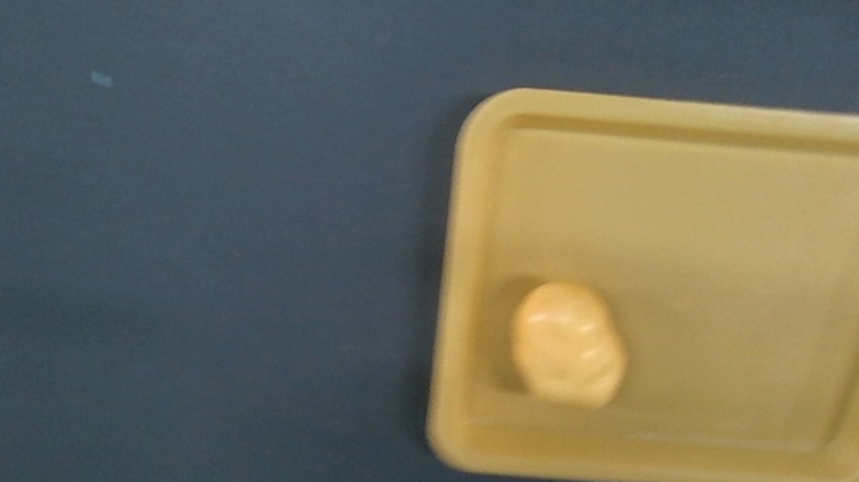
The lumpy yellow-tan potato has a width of 0.07 meters.
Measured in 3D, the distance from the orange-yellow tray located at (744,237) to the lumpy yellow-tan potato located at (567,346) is 0.14 meters.
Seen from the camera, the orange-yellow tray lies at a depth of 0.42 meters.
